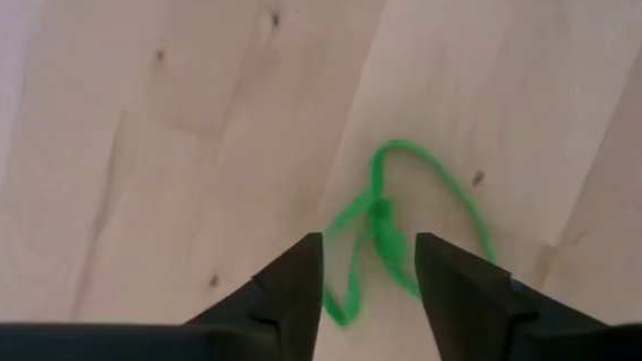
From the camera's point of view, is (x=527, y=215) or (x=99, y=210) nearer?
(x=527, y=215)

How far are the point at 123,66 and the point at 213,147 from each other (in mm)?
51

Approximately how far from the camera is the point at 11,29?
0.533 ft

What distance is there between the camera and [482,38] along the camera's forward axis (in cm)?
13.2

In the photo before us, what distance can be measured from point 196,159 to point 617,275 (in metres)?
0.17

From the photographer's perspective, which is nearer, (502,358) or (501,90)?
(502,358)

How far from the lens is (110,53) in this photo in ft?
0.51

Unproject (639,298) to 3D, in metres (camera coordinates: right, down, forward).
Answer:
(0.118, 0.044, 0.127)

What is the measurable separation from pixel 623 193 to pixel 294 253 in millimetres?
124

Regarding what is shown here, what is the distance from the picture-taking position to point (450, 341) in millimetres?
79

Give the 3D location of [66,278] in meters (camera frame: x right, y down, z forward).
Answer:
(-0.113, 0.044, 0.165)

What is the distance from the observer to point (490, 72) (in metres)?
0.13

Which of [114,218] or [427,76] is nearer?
[427,76]

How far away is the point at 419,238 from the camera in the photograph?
10.6 cm

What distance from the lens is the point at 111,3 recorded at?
0.15 meters

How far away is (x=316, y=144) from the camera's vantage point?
0.14 m

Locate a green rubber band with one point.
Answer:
(387, 231)

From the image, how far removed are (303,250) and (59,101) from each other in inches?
5.47
